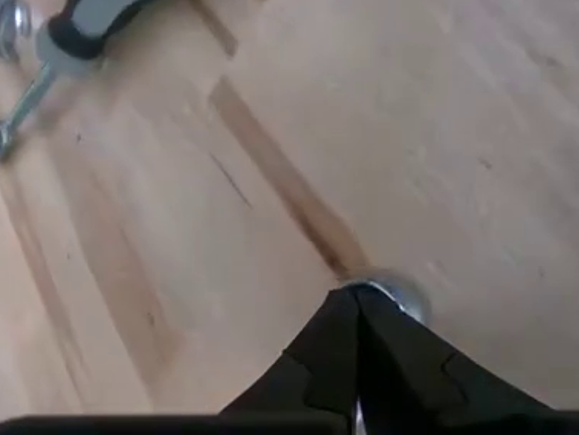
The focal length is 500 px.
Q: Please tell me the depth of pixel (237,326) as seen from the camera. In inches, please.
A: It's 5.5 inches away.
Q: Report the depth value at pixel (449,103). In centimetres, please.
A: Approximately 10.0 centimetres.
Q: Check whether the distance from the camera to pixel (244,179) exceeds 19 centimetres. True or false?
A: false
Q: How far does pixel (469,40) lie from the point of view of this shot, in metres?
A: About 0.098 metres.
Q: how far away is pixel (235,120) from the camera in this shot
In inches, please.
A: I'd estimate 5.6 inches.
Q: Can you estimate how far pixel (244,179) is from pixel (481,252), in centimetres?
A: The distance is about 6.8 centimetres.
